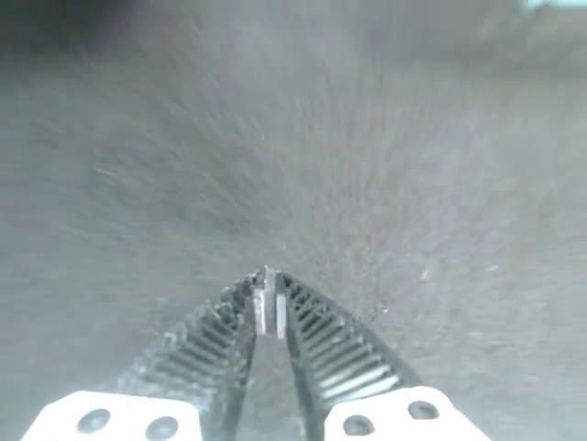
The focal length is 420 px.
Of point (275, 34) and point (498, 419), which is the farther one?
point (498, 419)

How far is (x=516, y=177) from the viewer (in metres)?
0.141

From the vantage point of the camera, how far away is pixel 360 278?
0.151 m

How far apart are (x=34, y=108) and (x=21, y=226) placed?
42 millimetres

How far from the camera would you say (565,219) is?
0.144m

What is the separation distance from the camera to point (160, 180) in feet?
0.470

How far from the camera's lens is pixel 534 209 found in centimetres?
14.3

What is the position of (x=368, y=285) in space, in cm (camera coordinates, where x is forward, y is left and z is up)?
(15.2, -2.9, -2.6)

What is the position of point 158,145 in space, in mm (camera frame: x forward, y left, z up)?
(140, 44, 23)

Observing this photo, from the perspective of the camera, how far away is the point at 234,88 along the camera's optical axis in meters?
0.135

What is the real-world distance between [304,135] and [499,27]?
6.8 centimetres

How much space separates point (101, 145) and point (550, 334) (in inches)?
6.88

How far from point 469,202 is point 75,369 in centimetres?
15.9

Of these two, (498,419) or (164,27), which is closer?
(164,27)

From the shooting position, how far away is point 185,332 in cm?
9.7

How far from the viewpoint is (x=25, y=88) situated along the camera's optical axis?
136 mm

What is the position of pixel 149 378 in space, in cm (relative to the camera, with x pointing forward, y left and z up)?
(8.3, 2.8, -3.3)

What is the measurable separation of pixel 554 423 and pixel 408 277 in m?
0.088

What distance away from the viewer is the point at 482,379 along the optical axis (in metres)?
0.161

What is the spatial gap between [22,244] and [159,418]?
4.31 inches
